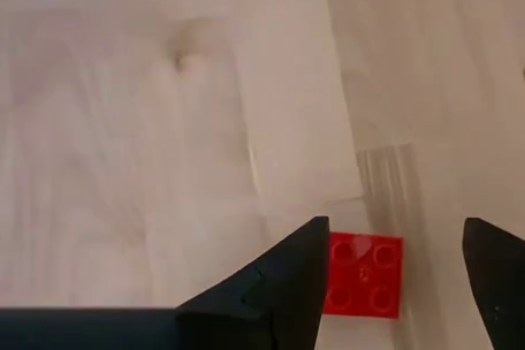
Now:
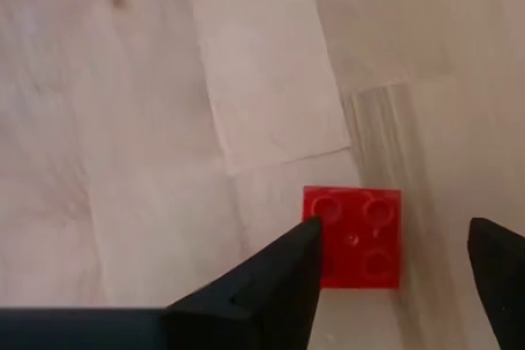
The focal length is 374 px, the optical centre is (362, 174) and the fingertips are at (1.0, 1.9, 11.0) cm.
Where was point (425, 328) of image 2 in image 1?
out of view
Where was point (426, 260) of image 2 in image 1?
[420, 297]
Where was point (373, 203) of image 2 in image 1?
[381, 248]
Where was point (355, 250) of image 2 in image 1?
[364, 286]
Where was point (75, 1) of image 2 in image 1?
[145, 64]
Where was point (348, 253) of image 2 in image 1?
[359, 288]
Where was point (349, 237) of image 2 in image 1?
[360, 274]
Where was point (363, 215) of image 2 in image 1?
[372, 258]
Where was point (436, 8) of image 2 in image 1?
[438, 81]
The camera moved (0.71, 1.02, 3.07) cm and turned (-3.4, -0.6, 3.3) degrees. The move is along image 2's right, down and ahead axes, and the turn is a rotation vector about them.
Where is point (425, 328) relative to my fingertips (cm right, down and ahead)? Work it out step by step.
Match in image 1: out of view, so can't triangulate
Depth by eye ≈ 14.1 cm
Right of the camera = (x - centre x) · depth / focal length = (425 - 362) · 14.1 / 374 = 2.4 cm
Down from the camera = (y - centre y) · depth / focal length = (328 - 174) · 14.1 / 374 = 5.8 cm
From the fingertips = (right, down, depth) - fingertips = (2.4, 5.8, 14.1) - (1.0, 1.9, 11.0) = (1.4, 3.9, 3.1) cm
Is that point where the fingertips would close? no
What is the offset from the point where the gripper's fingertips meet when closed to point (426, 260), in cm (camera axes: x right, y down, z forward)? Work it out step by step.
Match in image 1: (420, 297)
Lens distortion: small
With the camera's turn undone = (420, 297) rotated by (3.4, 0.6, -3.3) degrees = (429, 269)
Shift in y = 269 - 260 = 9 px, too small to triangulate
Depth by eye ≈ 14.5 cm
Right of the camera = (x - centre x) · depth / focal length = (426 - 362) · 14.5 / 374 = 2.5 cm
Down from the camera = (y - centre y) · depth / focal length = (260 - 174) · 14.5 / 374 = 3.3 cm
From the fingertips = (right, down, depth) - fingertips = (2.5, 3.3, 14.5) - (1.0, 1.9, 11.0) = (1.5, 1.4, 3.5) cm
Is that point where the fingertips would close? no
